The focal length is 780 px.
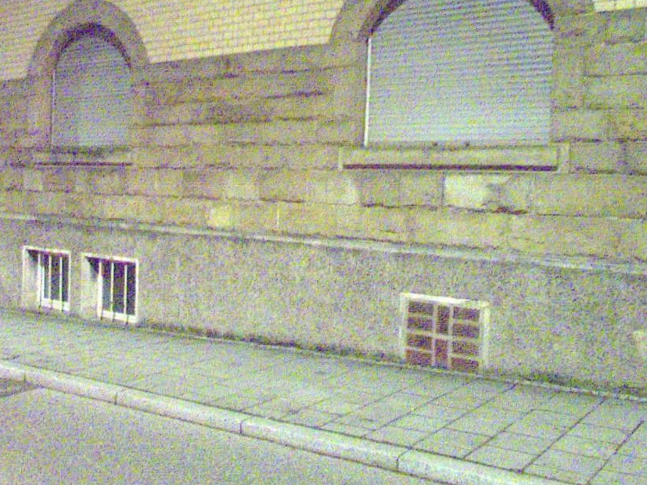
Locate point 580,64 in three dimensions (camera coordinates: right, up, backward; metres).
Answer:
(1.87, 1.28, -6.05)

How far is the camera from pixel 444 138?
6851mm

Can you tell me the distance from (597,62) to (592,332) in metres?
1.89

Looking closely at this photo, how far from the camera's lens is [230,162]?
7818 millimetres

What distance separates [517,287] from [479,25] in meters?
2.12

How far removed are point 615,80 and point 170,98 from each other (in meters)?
4.43

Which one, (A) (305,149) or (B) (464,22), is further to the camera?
(A) (305,149)

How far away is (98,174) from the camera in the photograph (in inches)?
353

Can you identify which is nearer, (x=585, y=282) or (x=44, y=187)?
(x=585, y=282)

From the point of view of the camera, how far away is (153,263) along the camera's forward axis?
331 inches

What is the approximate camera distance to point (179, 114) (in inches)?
323

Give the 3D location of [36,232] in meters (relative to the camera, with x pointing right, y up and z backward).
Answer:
(-3.64, 0.11, -9.50)

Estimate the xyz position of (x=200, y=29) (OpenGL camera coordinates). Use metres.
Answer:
(-1.29, 2.17, -8.01)

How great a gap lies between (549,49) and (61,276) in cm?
669

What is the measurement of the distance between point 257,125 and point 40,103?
11.8ft

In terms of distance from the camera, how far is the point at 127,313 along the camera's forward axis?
9178 mm

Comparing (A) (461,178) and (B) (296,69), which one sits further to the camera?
(B) (296,69)

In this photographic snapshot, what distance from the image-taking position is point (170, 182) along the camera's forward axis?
833 centimetres

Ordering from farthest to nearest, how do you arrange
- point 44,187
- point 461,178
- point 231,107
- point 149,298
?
point 44,187 → point 149,298 → point 231,107 → point 461,178

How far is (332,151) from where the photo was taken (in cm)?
719

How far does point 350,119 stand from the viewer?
7106 millimetres

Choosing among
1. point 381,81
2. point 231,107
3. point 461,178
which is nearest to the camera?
point 461,178

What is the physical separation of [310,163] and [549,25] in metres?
2.31
